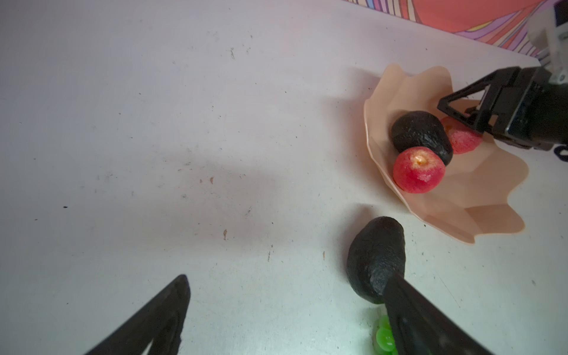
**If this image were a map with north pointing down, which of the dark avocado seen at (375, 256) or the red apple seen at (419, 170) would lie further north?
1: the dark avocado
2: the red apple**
1

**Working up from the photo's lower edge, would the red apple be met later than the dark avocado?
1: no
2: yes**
2

